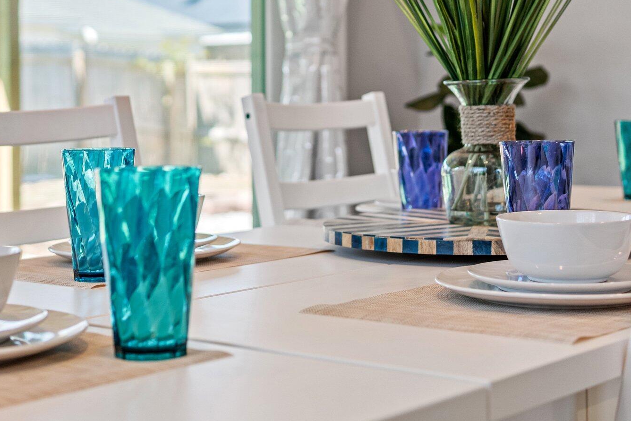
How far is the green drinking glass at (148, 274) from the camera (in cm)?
105.0
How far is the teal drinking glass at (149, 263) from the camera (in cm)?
105.0
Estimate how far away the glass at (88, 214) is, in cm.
149.1
